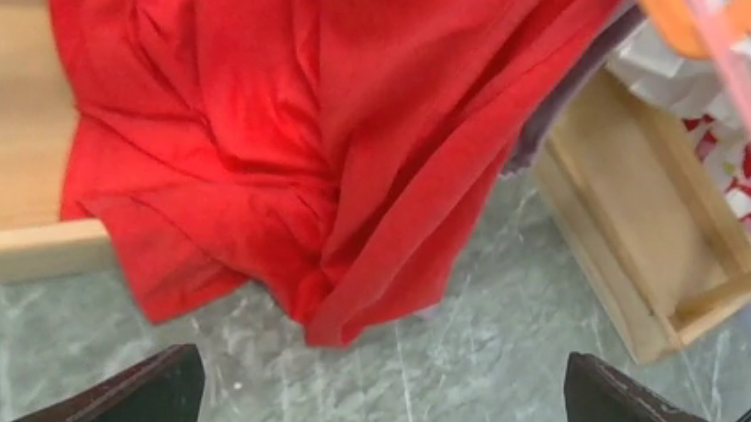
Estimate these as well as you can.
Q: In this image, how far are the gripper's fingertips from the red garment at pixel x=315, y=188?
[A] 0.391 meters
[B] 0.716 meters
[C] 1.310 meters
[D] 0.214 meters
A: A
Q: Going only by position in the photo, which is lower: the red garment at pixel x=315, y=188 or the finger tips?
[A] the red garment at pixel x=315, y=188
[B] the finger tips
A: B
